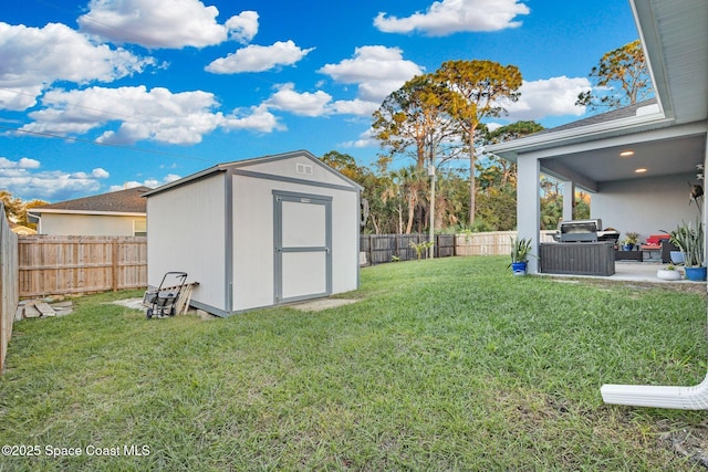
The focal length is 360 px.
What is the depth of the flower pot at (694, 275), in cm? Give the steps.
Endpoints: (685, 274), (707, 274)
Real size ~ 36.7 cm
Size in the image = 707 - 685 = 22 px
Depth = focal length * real size / size in the image = 360 * 36.7 / 22 = 600.5 cm
